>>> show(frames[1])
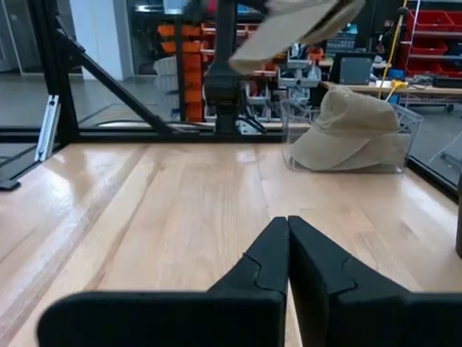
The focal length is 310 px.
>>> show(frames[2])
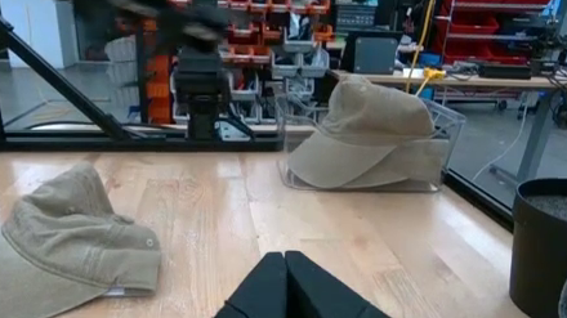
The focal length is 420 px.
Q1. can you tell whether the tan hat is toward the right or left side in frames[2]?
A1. right

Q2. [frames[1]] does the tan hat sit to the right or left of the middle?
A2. right

